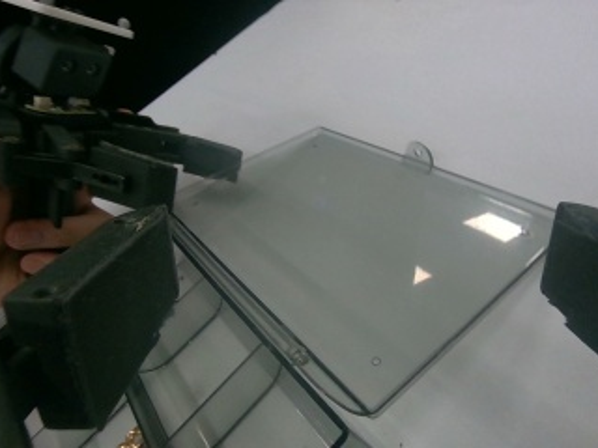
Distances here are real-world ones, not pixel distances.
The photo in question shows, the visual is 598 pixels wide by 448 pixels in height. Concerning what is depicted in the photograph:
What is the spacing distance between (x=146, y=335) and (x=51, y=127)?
0.191 metres

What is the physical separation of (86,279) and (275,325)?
0.092 metres

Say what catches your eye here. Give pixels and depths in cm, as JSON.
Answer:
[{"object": "lid", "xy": [355, 252], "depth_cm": 21.0}]

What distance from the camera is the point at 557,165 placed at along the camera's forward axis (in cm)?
18.9

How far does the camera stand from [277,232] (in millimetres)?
247

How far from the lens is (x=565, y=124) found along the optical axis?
20.2cm

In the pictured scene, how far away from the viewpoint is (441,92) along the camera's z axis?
10.44 inches

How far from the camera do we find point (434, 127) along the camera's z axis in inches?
9.67

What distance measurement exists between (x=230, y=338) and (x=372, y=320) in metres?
0.074

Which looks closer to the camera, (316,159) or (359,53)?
(316,159)

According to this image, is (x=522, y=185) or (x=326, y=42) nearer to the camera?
(x=522, y=185)

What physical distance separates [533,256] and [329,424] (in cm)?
10.9

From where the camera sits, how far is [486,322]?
157mm

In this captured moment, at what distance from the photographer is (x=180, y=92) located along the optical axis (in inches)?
18.31

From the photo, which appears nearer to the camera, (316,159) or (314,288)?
(314,288)

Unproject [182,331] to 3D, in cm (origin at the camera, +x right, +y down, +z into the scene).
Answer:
(-6.3, 5.9, 22.7)

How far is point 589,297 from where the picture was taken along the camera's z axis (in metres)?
0.076

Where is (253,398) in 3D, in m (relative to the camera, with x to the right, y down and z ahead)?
(-0.020, 0.077, 0.181)
